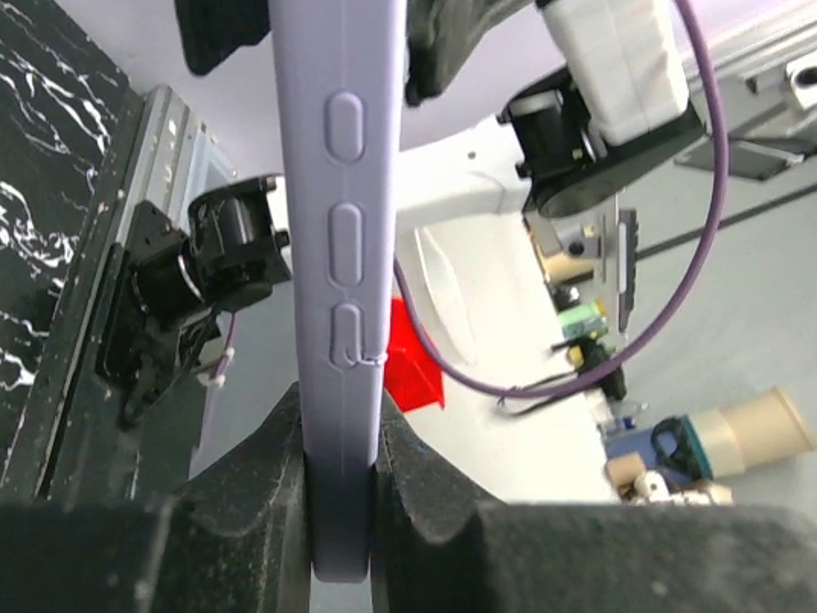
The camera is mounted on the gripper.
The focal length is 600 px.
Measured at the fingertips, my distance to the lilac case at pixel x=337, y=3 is eleven centimetres.
